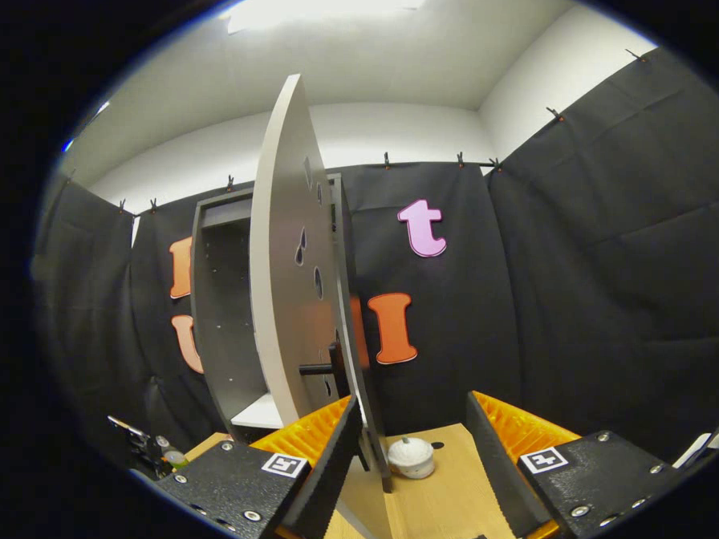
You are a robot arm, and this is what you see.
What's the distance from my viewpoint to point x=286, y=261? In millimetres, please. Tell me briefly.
I'd say 219 millimeters.

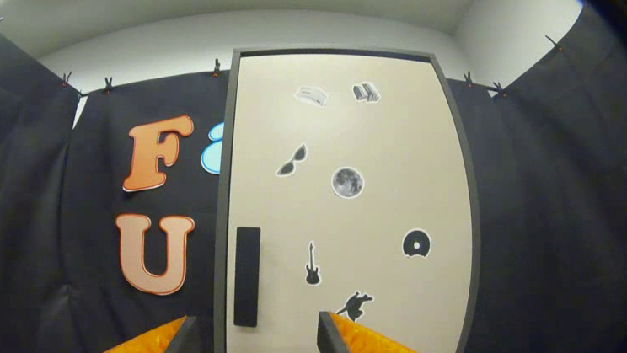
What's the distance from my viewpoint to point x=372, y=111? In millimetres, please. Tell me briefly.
I'd say 419 millimeters.

